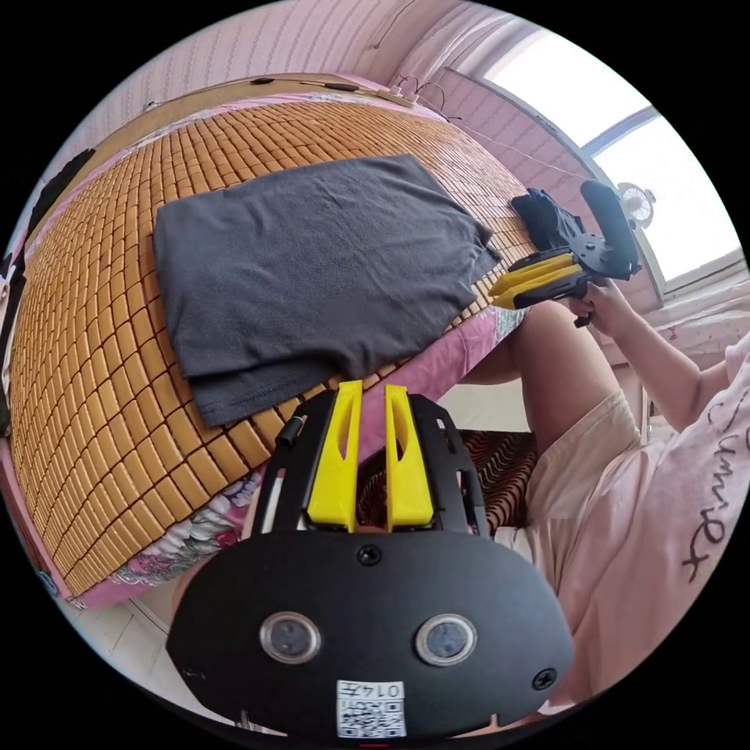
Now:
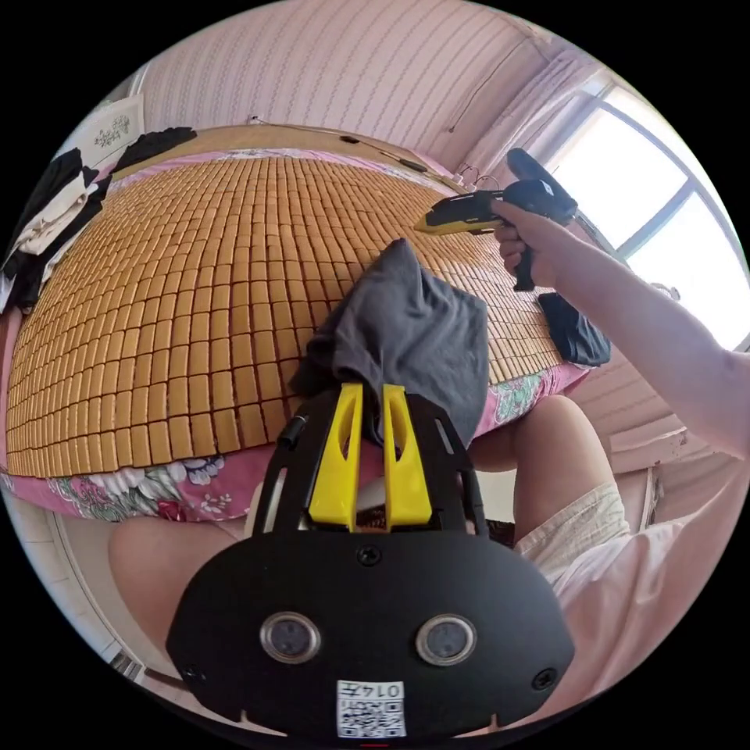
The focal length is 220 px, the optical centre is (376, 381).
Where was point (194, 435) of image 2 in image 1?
[220, 462]
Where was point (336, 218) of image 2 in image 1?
[274, 161]
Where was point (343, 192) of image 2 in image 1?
[273, 132]
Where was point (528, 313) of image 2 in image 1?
[505, 219]
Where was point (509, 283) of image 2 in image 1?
[480, 190]
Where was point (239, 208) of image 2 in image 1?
[161, 193]
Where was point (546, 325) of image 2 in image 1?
[525, 229]
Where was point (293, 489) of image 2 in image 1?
on the gripper
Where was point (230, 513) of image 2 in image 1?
hidden
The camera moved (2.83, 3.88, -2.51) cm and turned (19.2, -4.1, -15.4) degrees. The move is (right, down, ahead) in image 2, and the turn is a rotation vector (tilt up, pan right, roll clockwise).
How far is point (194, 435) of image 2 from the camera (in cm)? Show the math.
Match in image 1: (220, 462)
Lens distortion: too large to triangulate
Depth by eye ≈ 19.6 cm
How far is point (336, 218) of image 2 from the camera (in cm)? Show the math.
Match in image 1: (274, 161)
Lens distortion: too large to triangulate
Depth by eye ≈ 45.5 cm
